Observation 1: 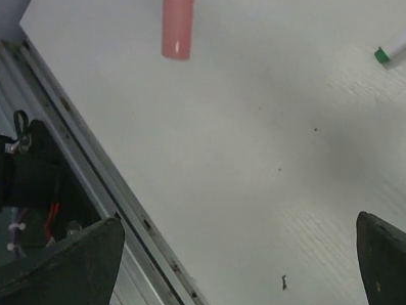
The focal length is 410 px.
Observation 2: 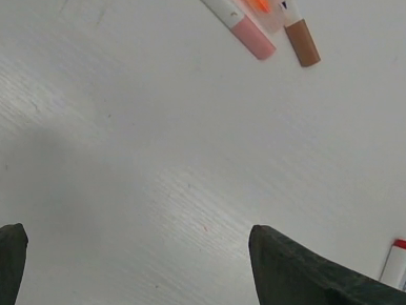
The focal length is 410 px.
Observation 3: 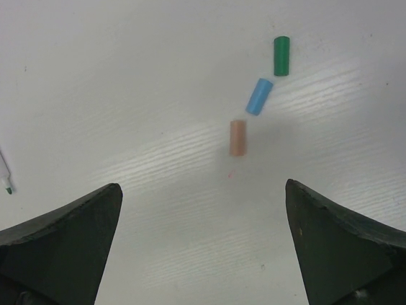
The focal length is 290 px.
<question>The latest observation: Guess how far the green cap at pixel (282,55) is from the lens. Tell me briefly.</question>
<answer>Somewhere near 9.1 inches.</answer>
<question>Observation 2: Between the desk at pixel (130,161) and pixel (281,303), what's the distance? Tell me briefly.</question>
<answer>About 6.2 inches, straight-line.</answer>
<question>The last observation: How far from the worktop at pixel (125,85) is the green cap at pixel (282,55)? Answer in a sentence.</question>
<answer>It comes to 5.8 inches.</answer>
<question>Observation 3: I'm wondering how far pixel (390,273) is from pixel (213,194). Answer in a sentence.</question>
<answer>That's roughly 8.1 inches.</answer>
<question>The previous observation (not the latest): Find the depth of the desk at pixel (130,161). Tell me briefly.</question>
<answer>Close to 9.9 inches.</answer>
